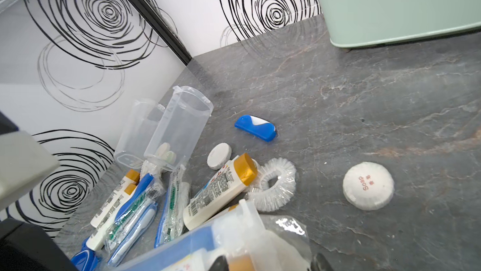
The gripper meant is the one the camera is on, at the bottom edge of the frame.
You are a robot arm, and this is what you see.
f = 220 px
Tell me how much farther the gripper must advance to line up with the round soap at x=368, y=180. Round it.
Something like 11 centimetres.
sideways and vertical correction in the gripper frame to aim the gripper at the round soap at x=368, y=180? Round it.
It's 9 centimetres right and 4 centimetres down.
